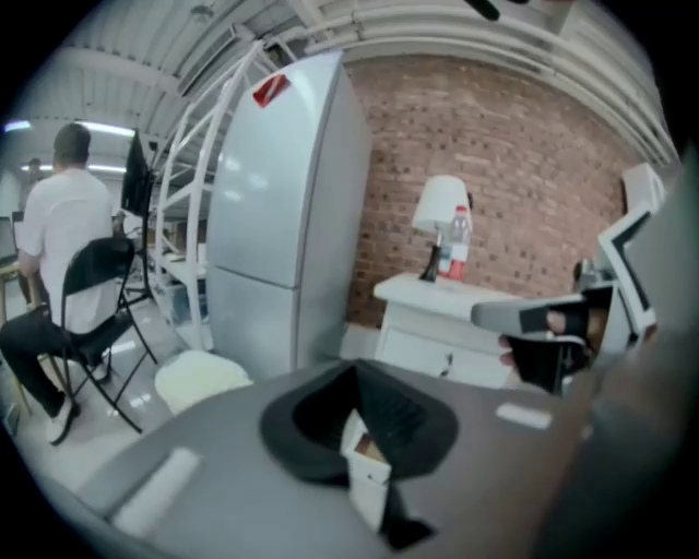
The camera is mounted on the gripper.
camera-to-desk seen at 460,312 distance: 9.7 in
viewer distance to pixel 474,201: 27.6 in
pixel 345,137 depth: 19.6 in
